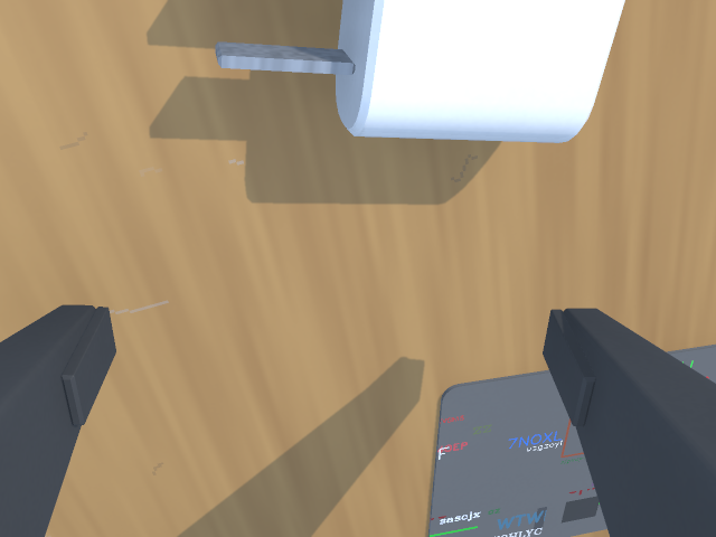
Q: camera to the card at (536, 450) distance pls
A: Seen from the camera, the card at (536, 450) lies at a depth of 153 mm.
Q: Please give distance of the charger at (457, 66) from point (254, 461).
A: The estimated distance from point (254, 461) to the charger at (457, 66) is 85 mm.
Q: Which would the camera see as farther away: the charger at (457, 66) or point (477, 232)?
A: Of the charger at (457, 66) and point (477, 232), the more remote from the camera is point (477, 232).
Q: Figure out whether point (254, 461) or point (703, 68) is nearer the camera.
A: Between point (254, 461) and point (703, 68), the nearer to the camera turns out to be point (703, 68).
Q: From this vantage point, how far off is point (340, 207)?
A: Measured from the camera, point (340, 207) is 112 mm away.
